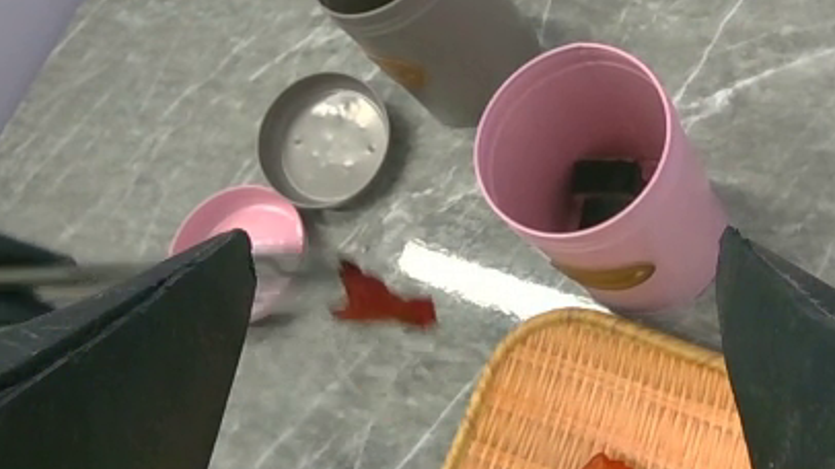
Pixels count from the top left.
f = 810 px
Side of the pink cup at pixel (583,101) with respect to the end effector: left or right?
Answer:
right
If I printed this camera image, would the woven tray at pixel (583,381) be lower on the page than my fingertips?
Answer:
Yep
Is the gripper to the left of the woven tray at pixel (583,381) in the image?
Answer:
Yep
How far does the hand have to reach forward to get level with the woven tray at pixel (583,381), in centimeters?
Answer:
12.7
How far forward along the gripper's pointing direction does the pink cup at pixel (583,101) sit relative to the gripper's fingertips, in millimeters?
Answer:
241
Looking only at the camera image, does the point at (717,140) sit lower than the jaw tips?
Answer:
Nope
